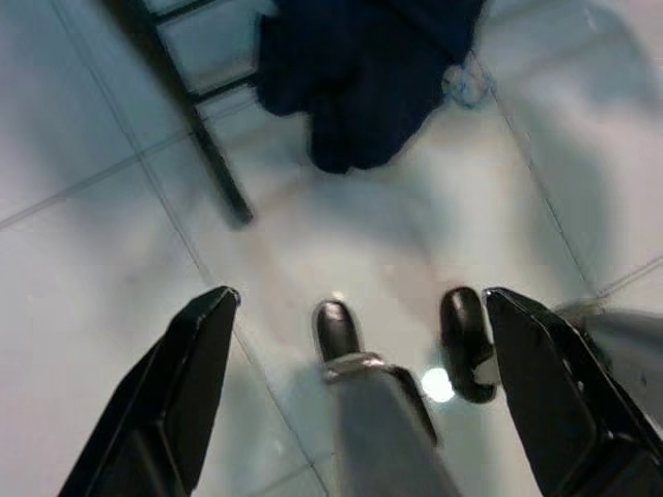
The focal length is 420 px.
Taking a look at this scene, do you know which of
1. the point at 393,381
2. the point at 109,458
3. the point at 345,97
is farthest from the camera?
the point at 345,97

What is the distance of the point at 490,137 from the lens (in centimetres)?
65.2

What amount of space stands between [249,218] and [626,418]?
0.546 meters

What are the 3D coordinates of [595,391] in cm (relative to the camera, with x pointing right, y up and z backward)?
(4.5, -2.5, -7.2)

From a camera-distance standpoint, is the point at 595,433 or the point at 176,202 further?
the point at 176,202

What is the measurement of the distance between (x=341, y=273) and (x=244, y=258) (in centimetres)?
13.9

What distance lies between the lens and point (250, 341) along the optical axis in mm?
595

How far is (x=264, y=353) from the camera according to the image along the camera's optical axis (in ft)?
1.966

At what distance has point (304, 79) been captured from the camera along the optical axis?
46.7 cm

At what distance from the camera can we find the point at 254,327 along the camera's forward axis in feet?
1.955

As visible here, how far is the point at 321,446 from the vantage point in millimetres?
613

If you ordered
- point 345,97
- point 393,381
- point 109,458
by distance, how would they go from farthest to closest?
point 345,97 > point 393,381 > point 109,458

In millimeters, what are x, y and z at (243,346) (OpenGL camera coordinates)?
(-129, -141, -594)

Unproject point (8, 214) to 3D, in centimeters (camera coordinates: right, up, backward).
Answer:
(-42.4, 4.2, -54.0)

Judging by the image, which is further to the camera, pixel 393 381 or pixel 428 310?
pixel 428 310

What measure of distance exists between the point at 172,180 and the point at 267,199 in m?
0.130

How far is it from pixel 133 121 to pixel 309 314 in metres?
0.356

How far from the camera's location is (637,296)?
702mm

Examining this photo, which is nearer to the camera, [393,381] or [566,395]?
[566,395]

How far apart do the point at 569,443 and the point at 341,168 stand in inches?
20.27

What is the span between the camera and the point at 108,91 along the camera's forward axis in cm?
55.2

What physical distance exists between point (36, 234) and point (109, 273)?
0.340ft

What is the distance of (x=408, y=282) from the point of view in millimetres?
629
